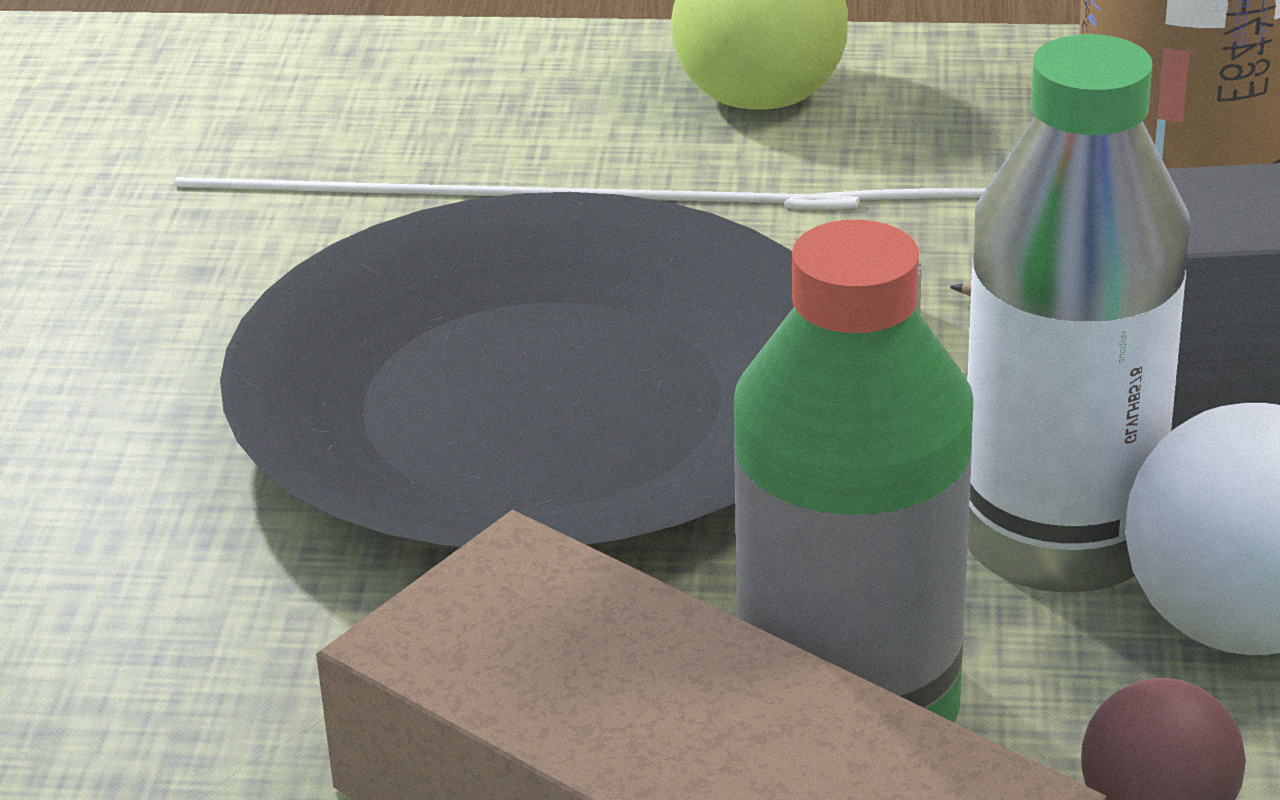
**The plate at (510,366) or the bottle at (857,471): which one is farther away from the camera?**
plate

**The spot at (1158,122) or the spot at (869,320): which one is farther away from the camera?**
spot at (1158,122)

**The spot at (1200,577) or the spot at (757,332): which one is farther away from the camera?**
spot at (757,332)

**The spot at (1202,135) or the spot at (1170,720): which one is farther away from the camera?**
spot at (1202,135)

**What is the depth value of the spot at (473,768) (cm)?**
66.5

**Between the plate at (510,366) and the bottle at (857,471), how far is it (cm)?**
22.6

